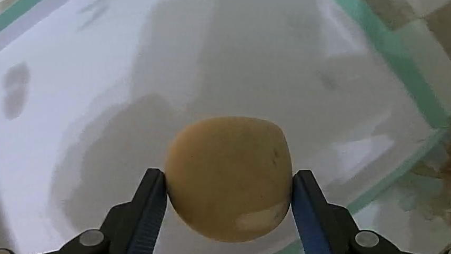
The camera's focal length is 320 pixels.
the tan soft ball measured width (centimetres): 4.5
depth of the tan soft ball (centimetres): 11.0
